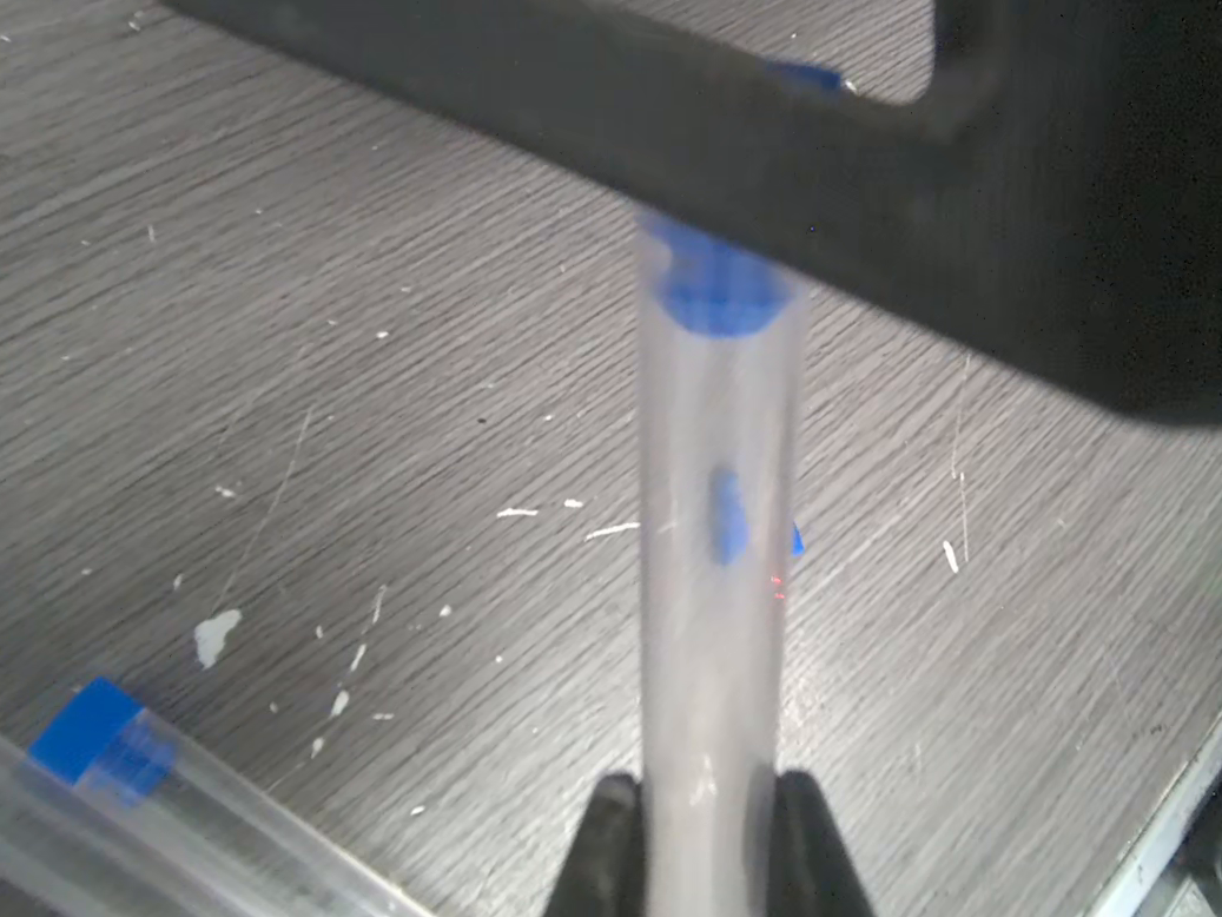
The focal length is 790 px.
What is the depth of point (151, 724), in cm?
15.5
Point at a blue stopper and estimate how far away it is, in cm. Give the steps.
Pixel: (100, 741)
Endpoints: (61, 710), (152, 789)
Size in pixels = sqrt((152 - 61)^2 + (789 - 710)^2) = 121 px
Actual size ≈ 2.2 cm
Distance from the camera = focal length * actual size / size in pixels = 790 * 2.2 / 121 = 14.4 cm
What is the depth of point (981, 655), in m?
0.232
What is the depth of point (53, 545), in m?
0.157
